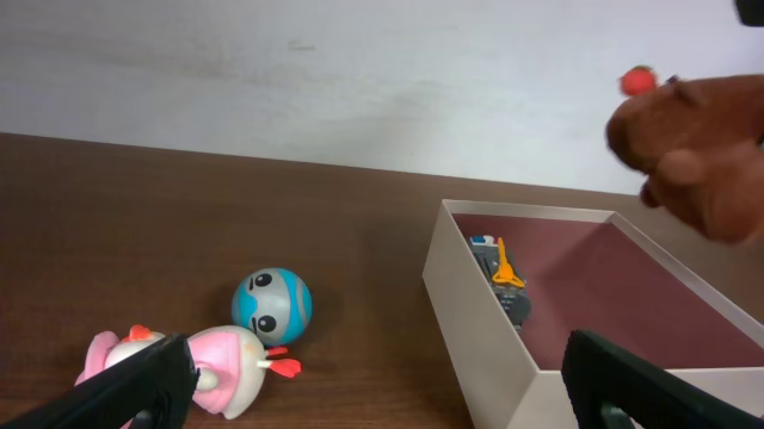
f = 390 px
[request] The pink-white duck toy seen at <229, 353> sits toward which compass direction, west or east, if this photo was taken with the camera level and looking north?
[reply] West.
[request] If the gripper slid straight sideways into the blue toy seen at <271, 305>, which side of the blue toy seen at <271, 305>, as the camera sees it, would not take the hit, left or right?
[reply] Left.
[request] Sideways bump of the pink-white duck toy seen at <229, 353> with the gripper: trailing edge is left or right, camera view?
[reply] Right.
